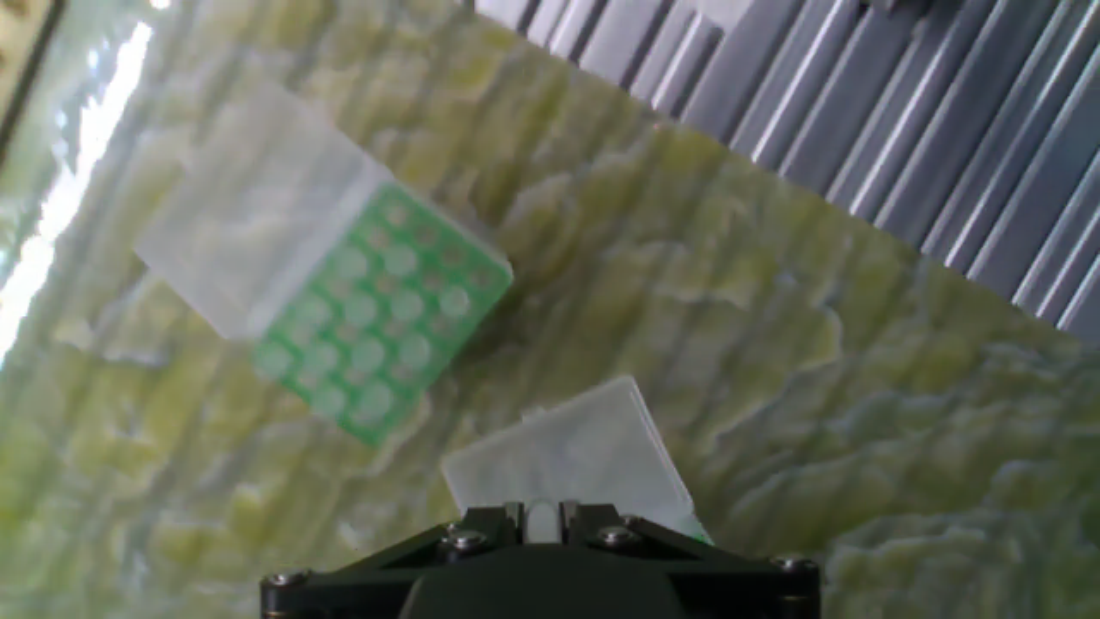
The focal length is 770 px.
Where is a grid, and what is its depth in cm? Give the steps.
Pixel: (361, 343)
Edges: (311, 406), (454, 223)
Span in the image = √((454 − 311)² + (406 − 223)²) = 232 px
Physical span ≈ 12.2 cm
Distance from the camera = focal length × physical span / span in the image = 770 × 12.2 / 232 = 40.5 cm
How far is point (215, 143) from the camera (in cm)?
52.7
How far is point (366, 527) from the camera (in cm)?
56.7
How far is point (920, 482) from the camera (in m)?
0.577
